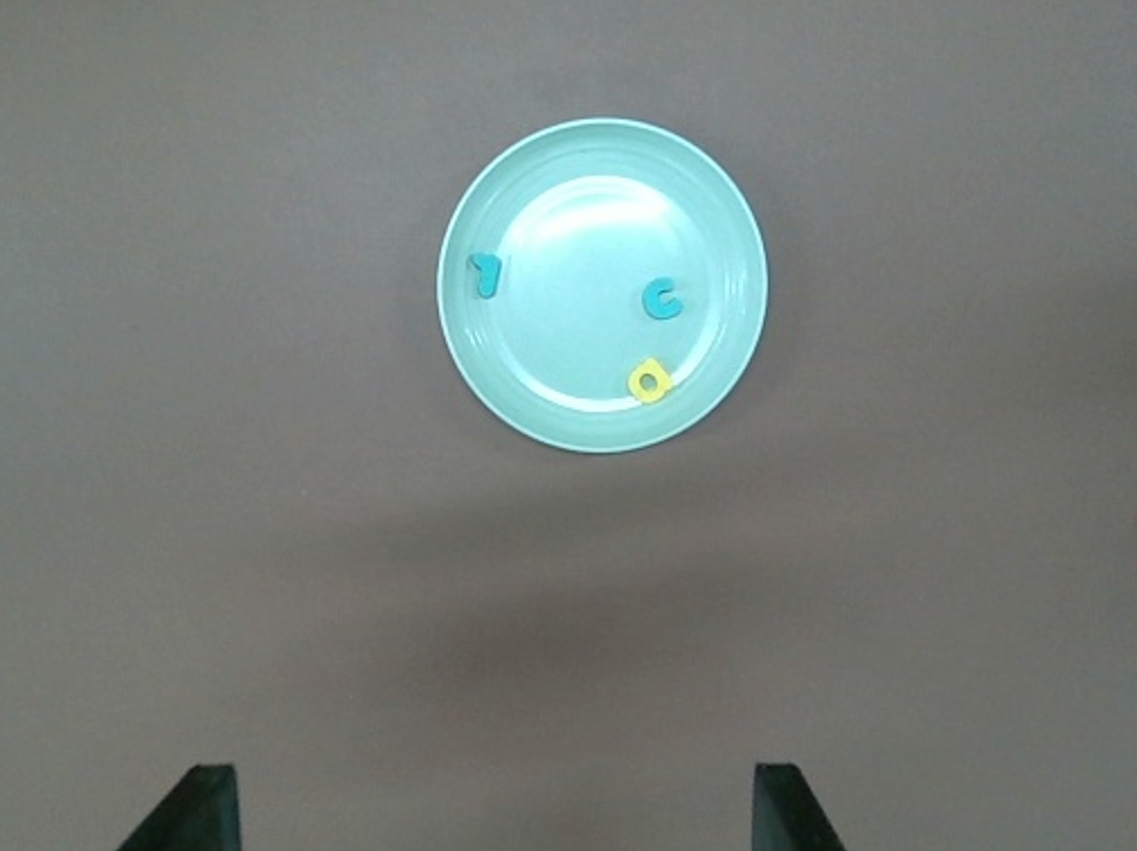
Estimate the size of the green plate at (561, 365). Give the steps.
Physical size ≈ 19.9 cm
Opposite edges: (601, 118), (601, 453)
Size in the image = 453 - 118 = 335 px
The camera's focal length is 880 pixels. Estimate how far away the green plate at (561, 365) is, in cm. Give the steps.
Distance = focal length × physical size / size in the image = 880 × 19.9 / 335 = 52.3 cm
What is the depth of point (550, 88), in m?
0.527
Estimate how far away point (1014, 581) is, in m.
0.580
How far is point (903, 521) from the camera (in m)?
0.573
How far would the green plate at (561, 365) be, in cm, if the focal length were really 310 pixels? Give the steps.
Distance = focal length × physical size / size in the image = 310 × 19.9 / 335 = 18.4 cm
